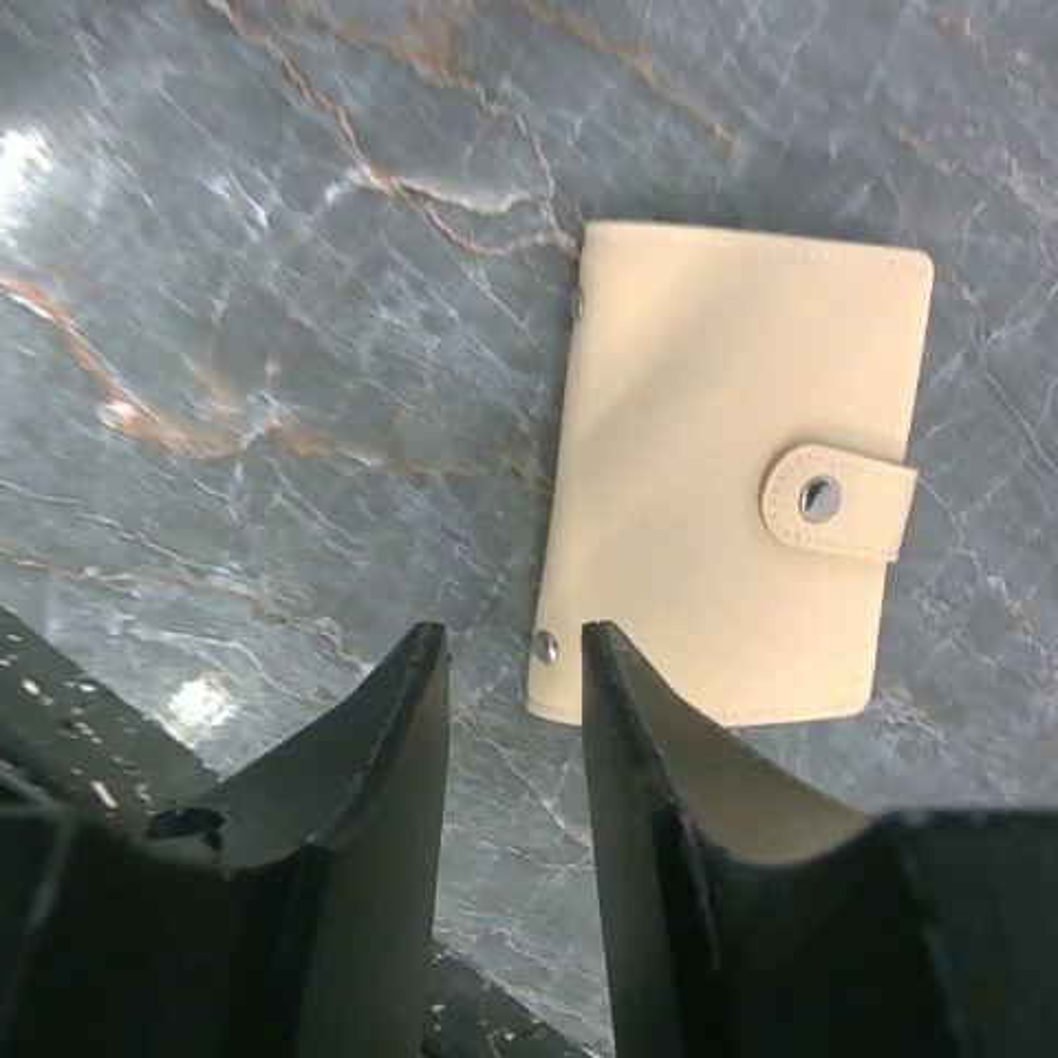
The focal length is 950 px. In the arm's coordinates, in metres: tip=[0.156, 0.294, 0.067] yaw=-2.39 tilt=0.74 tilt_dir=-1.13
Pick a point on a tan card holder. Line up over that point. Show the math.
Tan card holder: at (732, 479)
Where the gripper would land: (445, 563)
Error right in the picture: about 0.057 m
Error up in the picture: about 0.018 m
Picture right, in the arm's axes = (cos(yaw), sin(yaw)) = (cos(-2.39), sin(-2.39)) = (-0.731, -0.683)
Picture up, in the arm's axes = (-sin(yaw), cos(yaw)) = (0.683, -0.731)
Move = error right * picture right + error up * picture up = 0.057 * (-0.731, -0.683) + 0.018 * (0.683, -0.731) = (-0.029, -0.052) m
New position = tip + move = (0.156, 0.294) + (-0.029, -0.052) = (0.127, 0.242) m
Distance to move = sqrt((-0.029)^2 + (-0.052)^2) = 0.060 m
Lined up to begin with (within 0.02 m)? 0.060 >= 0.02, so no
